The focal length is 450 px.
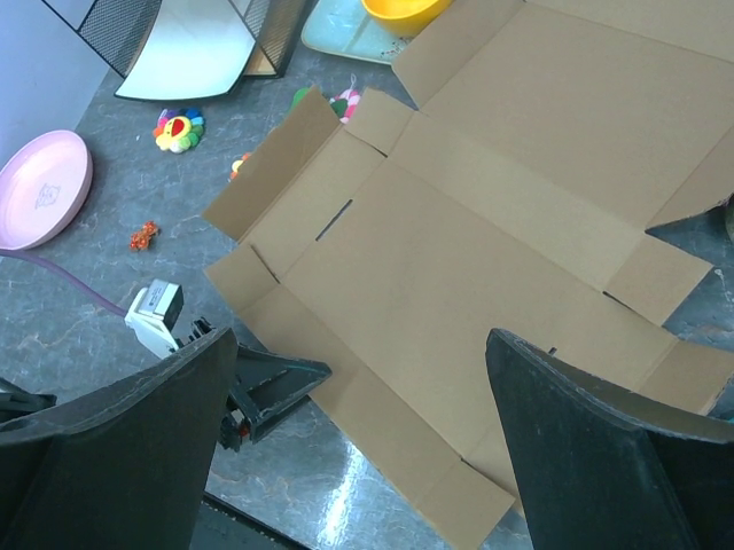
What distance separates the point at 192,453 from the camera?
0.113 m

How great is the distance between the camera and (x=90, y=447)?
2.81 inches

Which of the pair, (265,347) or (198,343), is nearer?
(198,343)

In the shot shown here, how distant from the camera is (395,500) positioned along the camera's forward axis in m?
0.378

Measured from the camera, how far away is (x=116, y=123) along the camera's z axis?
2.245ft

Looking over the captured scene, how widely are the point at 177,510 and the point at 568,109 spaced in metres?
0.479

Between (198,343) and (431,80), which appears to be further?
(431,80)

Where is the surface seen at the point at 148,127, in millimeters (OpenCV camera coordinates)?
(-319, -219, 655)

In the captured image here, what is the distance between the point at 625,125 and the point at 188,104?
1.820 ft

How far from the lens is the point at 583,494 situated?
8.5 cm

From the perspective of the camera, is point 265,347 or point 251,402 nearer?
point 251,402

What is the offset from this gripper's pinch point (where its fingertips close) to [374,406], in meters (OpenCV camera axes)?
(0.011, 0.098, 0.261)

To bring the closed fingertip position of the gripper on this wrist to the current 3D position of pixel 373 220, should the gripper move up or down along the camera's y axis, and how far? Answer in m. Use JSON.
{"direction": "up", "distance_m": 0.080}

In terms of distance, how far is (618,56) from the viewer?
17.72 inches

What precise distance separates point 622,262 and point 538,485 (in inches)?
13.26

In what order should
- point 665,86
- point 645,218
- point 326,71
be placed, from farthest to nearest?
point 326,71 > point 665,86 > point 645,218

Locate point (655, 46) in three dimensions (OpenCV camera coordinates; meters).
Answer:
(0.289, -0.229, 0.441)

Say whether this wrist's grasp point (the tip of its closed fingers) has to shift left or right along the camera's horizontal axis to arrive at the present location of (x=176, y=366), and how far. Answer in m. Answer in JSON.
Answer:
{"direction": "left", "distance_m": 0.044}

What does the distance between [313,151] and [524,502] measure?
0.461 metres

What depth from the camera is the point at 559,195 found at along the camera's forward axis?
42.1 centimetres

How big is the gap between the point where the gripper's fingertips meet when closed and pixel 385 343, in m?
0.283

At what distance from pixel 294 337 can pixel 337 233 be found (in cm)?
12.1

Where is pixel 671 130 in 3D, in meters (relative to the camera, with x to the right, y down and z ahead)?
(0.282, -0.135, 0.408)

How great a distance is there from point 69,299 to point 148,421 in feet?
1.992

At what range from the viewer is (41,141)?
0.691 meters

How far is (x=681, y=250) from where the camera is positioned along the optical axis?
364 mm

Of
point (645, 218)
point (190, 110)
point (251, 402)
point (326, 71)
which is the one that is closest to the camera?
point (251, 402)
